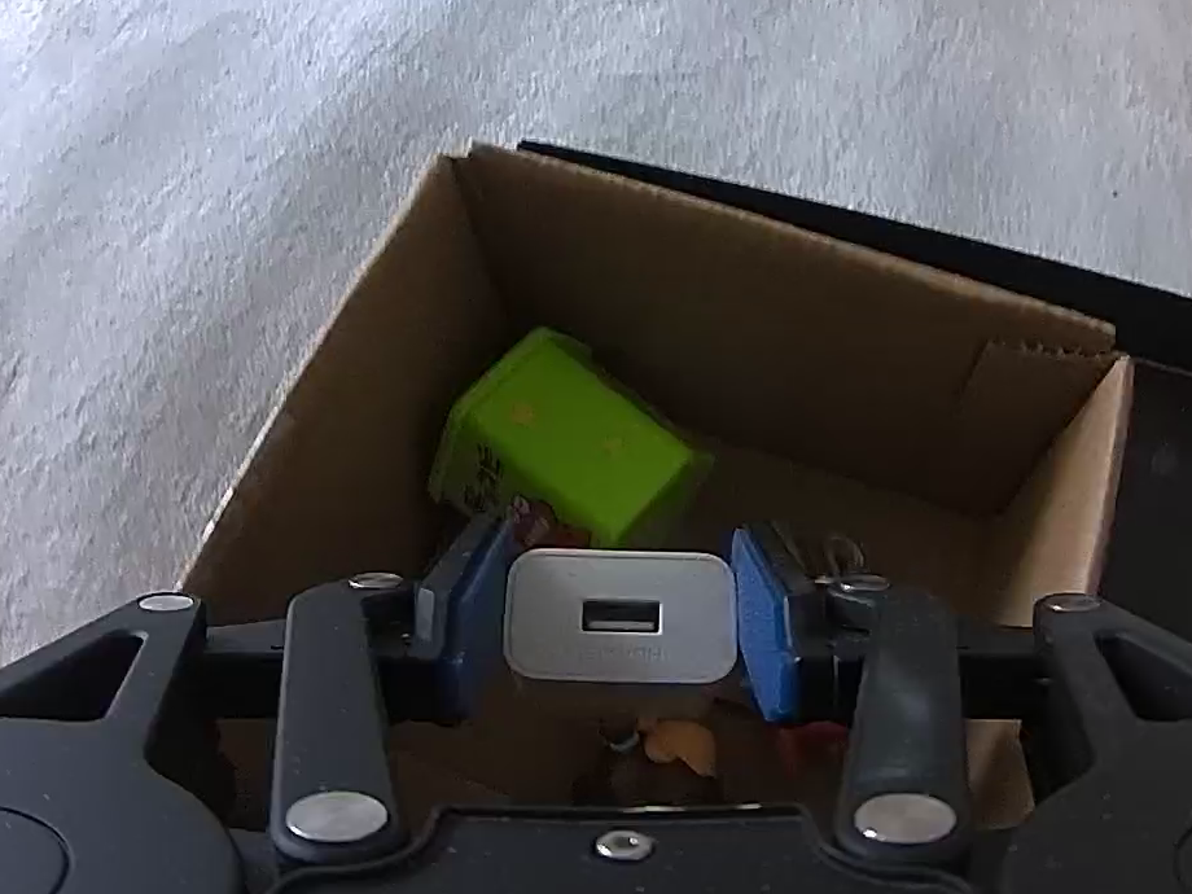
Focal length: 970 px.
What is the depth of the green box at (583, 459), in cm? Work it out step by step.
Physical size ~ 5.7 cm
Opposite edges: (460, 397), (684, 510)
Size in the image = sqrt((684 - 460)**2 + (510 - 397)**2) = 251 px
Depth = focal length * physical size / size in the image = 970 * 5.7 / 251 = 22.0 cm
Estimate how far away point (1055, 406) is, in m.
0.192
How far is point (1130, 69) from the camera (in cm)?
37.9
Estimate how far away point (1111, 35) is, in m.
0.393
